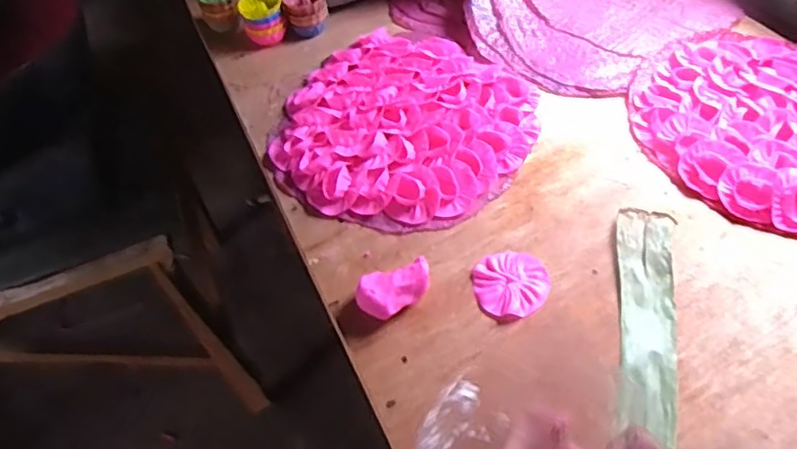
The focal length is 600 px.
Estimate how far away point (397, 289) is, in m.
0.579
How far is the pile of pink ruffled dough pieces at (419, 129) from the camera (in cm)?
77.7
